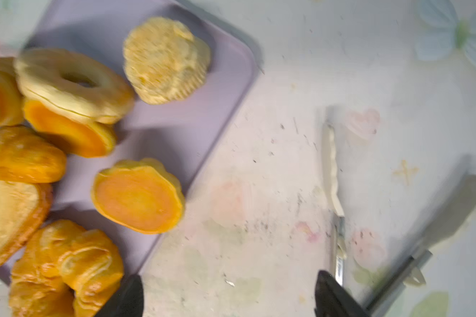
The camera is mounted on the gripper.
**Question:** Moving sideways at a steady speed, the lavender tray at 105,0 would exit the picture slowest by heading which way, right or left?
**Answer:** Right.

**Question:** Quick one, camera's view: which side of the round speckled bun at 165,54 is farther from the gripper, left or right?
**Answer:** Left.

